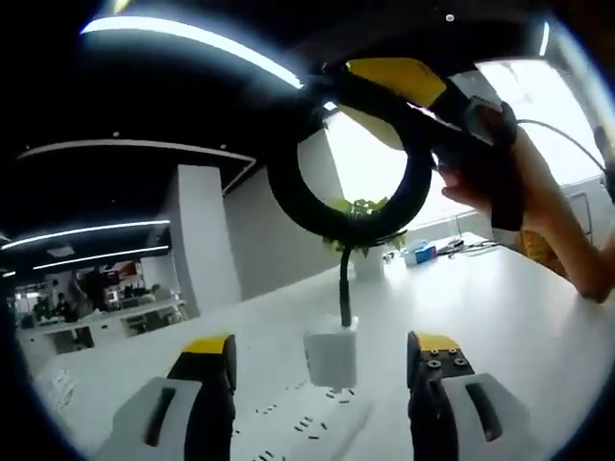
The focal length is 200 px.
- camera-to-point at (448, 323) distance (mm): 249
- the point at (202, 205) vs the point at (367, 260) depth delta (mm): 1639
- extra camera distance the point at (309, 244) compared to the point at (354, 398) (mm): 2628
- the point at (470, 338)/the point at (378, 166) closer to camera: point at (470, 338)
